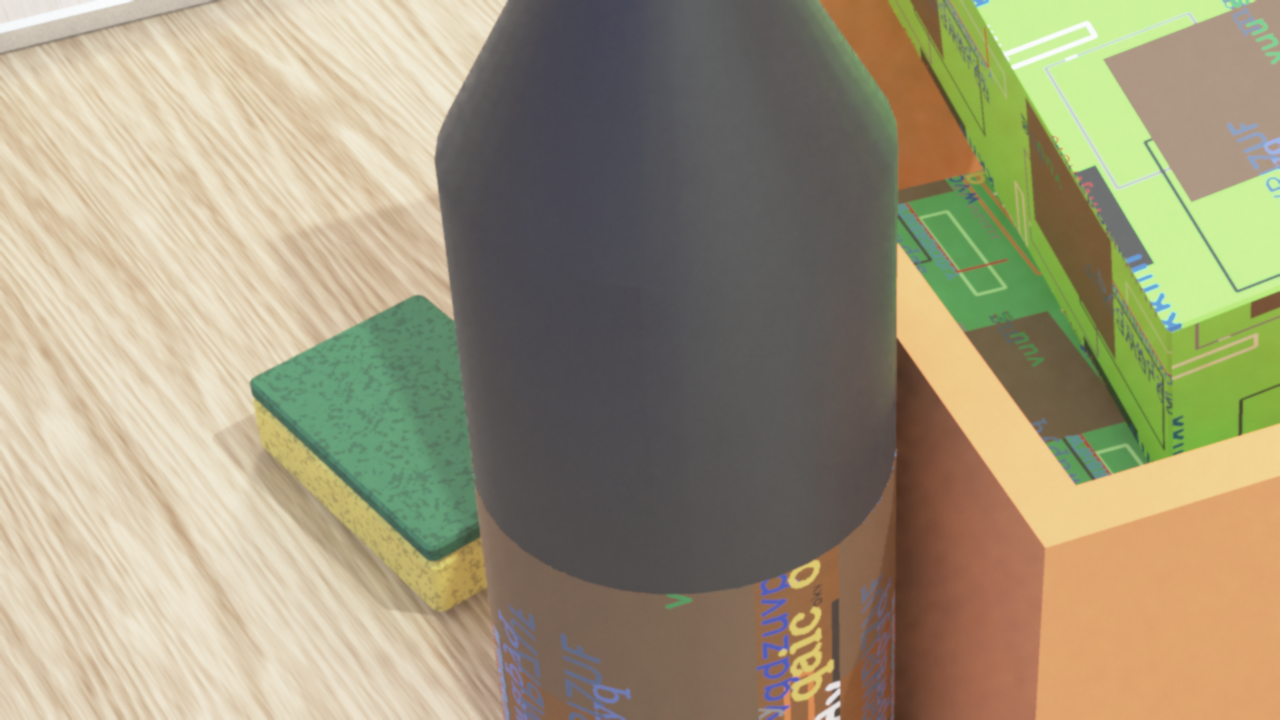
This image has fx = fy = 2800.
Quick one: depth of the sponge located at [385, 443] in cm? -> About 78.0 centimetres.
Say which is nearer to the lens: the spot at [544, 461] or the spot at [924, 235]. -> Closer: the spot at [544, 461]
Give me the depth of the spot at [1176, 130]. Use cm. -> Close to 64.7 centimetres.
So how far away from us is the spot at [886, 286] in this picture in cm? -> 53.4 centimetres from the camera.
